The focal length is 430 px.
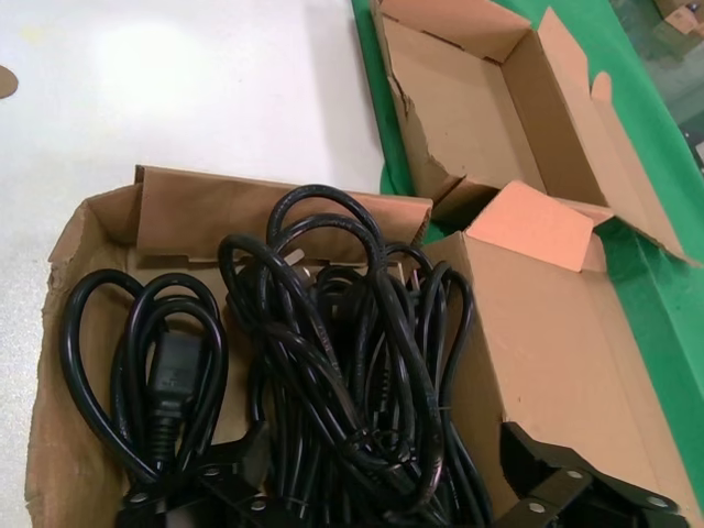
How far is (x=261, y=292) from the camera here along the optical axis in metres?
0.199

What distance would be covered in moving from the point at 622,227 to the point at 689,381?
0.509ft

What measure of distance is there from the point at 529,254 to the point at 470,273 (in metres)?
0.091

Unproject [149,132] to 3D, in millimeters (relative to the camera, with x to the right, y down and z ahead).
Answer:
(-131, -86, 273)

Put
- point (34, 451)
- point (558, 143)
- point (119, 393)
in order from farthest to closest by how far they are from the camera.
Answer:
point (558, 143), point (119, 393), point (34, 451)

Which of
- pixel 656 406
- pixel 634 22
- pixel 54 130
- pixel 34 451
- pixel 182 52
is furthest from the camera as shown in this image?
pixel 634 22

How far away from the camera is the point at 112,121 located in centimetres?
26.5

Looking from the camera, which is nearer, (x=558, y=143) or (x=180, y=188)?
(x=180, y=188)

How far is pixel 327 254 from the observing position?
275 mm

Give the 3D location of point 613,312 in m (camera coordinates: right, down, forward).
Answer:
(0.242, 0.043, 0.400)

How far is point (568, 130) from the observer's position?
1.398 ft

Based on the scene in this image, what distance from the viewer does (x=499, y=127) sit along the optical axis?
1.475ft

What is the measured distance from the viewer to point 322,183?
12.49 inches

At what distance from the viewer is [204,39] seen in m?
0.325

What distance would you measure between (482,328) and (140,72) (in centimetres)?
28.3

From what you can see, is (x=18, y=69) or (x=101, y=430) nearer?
(x=101, y=430)

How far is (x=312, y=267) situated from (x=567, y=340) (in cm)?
20.9

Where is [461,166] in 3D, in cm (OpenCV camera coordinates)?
(9.7, -9.1, 39.2)

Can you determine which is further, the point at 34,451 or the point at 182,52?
the point at 182,52

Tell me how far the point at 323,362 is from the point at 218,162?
0.170 meters

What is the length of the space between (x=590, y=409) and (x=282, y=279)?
0.267m

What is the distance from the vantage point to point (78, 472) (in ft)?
0.525

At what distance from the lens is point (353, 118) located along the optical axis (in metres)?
0.360
